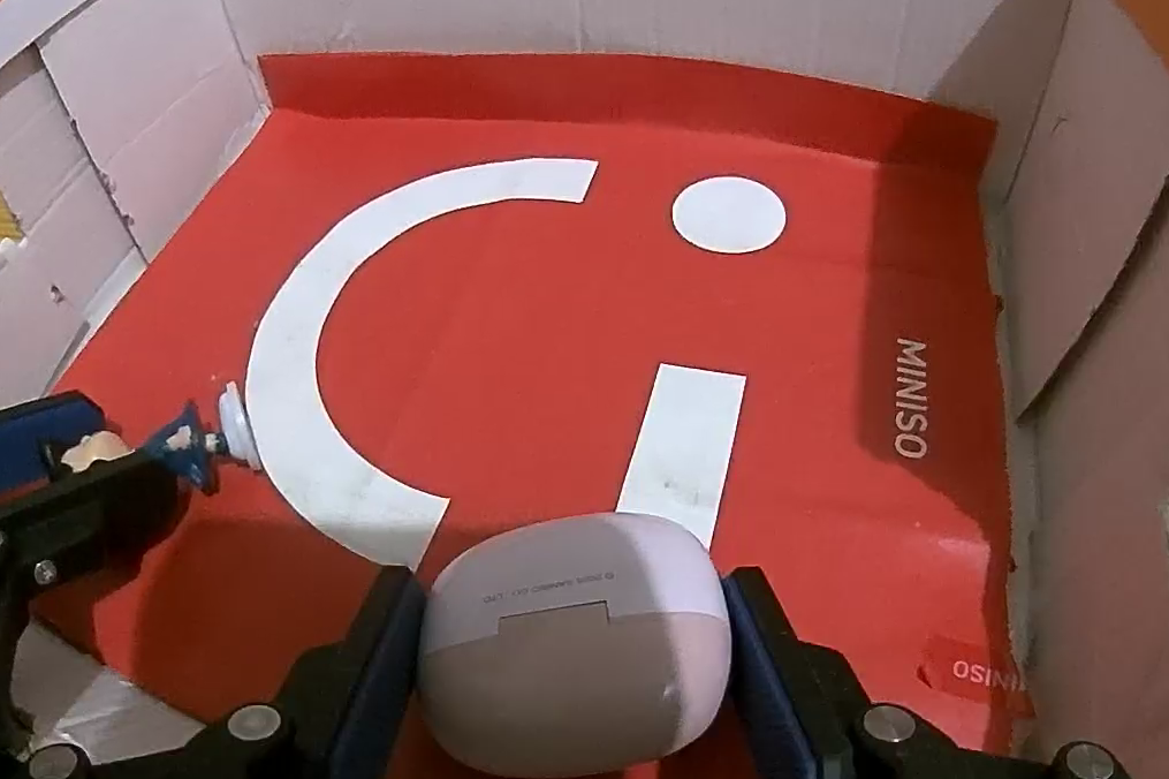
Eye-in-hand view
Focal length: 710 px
What's the actual width across the pink earbud case located at x=577, y=659? Roughly is fine.
2 in.
Which one's nearer, the pink earbud case located at x=577, y=659 or the figurine located at x=186, y=452?
A: the figurine B: the pink earbud case
B: the pink earbud case
